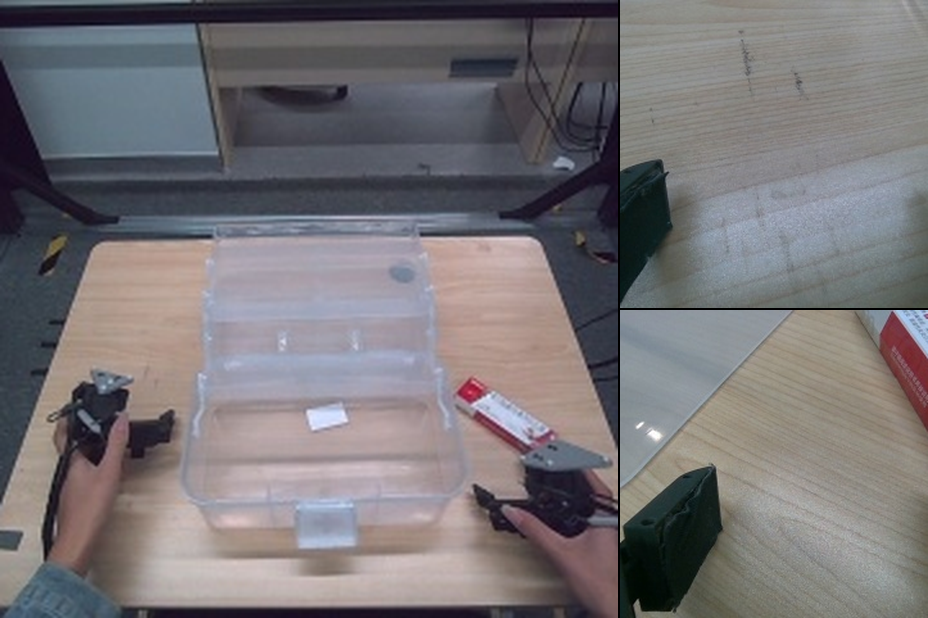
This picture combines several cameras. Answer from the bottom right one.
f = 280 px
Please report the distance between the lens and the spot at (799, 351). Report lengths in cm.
14.5 cm
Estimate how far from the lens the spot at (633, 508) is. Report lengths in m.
0.112 m
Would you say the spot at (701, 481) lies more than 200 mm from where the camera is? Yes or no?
no
